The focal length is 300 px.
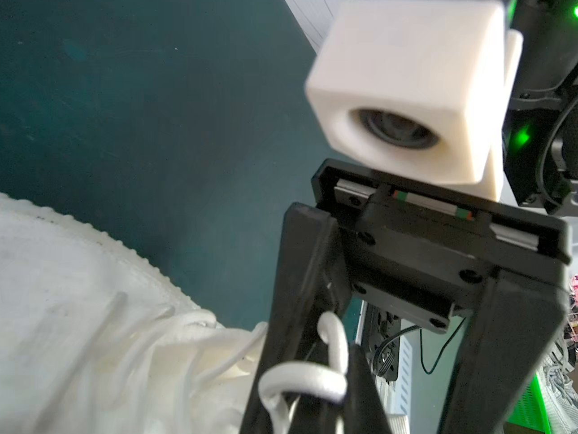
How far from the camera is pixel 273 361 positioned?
0.098 m

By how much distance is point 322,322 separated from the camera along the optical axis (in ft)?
0.331

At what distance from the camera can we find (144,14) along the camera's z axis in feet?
0.846

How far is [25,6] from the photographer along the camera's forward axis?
0.195 meters

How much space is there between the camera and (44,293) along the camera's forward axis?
13.5 cm

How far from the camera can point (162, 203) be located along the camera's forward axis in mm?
222

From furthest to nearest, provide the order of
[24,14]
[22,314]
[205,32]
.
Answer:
[205,32] > [24,14] > [22,314]

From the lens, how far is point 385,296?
12.3 centimetres

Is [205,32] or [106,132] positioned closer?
[106,132]

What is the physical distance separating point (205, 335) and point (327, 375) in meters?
0.086

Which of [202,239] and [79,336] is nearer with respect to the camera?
[79,336]

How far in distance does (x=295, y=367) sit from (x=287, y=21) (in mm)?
506

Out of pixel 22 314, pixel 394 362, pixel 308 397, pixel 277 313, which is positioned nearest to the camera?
pixel 308 397

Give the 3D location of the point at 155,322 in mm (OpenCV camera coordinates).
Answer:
(-56, 42, 147)

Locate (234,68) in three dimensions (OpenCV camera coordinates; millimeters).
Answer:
(-56, -148, 324)

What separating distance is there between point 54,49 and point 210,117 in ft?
0.344

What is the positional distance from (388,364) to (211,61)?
1.191ft

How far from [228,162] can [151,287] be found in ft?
0.452

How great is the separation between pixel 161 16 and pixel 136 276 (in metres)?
0.221

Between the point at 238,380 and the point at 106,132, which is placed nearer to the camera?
the point at 238,380

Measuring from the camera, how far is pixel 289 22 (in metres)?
0.468

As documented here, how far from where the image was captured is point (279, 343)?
0.320 feet

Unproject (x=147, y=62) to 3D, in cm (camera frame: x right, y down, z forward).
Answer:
(-10.6, -11.2, 24.5)
